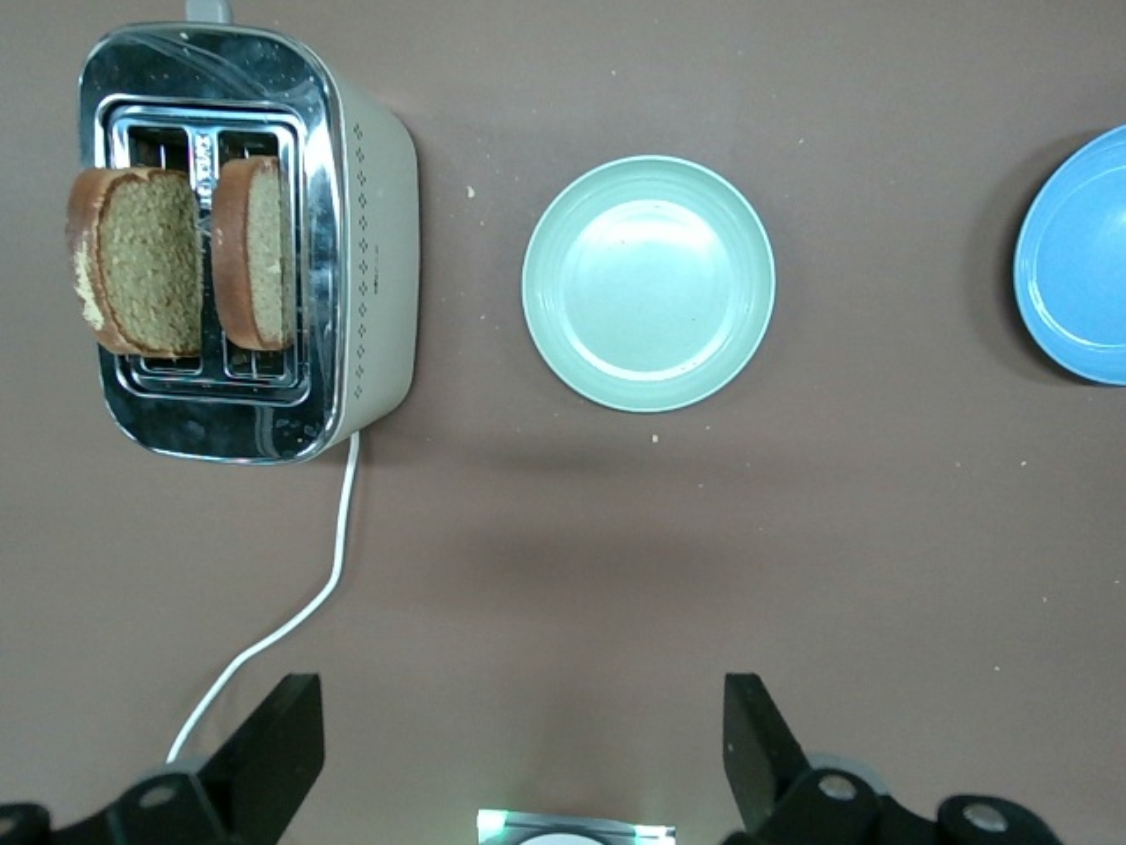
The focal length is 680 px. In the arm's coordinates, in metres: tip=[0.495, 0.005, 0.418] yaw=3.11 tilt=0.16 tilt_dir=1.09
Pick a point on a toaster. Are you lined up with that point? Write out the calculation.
Toaster: at (189, 95)
Where the gripper would land: (590, 388)
Gap right in the picture ≈ -0.210 m
Gap up in the picture ≈ 0.195 m
Picture right, in the arm's axes = (cos(yaw), sin(yaw)) = (cos(3.11), sin(3.11)) = (-1.000, 0.032)
Picture up, in the arm's axes = (-sin(yaw), cos(yaw)) = (-0.032, -1.000)
Move = gap right · picture right + gap up · picture up = -0.210 · (-1.000, 0.032) + 0.195 · (-0.032, -1.000) = (0.204, -0.202) m
Goal = tip + move = (0.495, 0.005) + (0.204, -0.202) = (0.699, -0.197) m
Distance to move = √(0.204² + (-0.202)²) = 0.287 m
Lined up (within 0.02 m)? 0.287 ≥ 0.02, so no
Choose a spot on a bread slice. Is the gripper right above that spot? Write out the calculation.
Bread slice: at (131, 219)
Where the gripper would land: (590, 388)
Gap right in the picture ≈ -0.238 m
Gap up in the picture ≈ 0.131 m
Picture right, in the arm's axes = (cos(yaw), sin(yaw)) = (cos(3.11), sin(3.11)) = (-1.000, 0.032)
Picture up, in the arm's axes = (-sin(yaw), cos(yaw)) = (-0.032, -1.000)
Move = gap right · picture right + gap up · picture up = -0.238 · (-1.000, 0.032) + 0.131 · (-0.032, -1.000) = (0.234, -0.139) m
Goal = tip + move = (0.495, 0.005) + (0.234, -0.139) = (0.729, -0.134) m
Distance to move = √(0.234² + (-0.139)²) = 0.272 m
Lined up (within 0.02 m)? 0.272 ≥ 0.02, so no
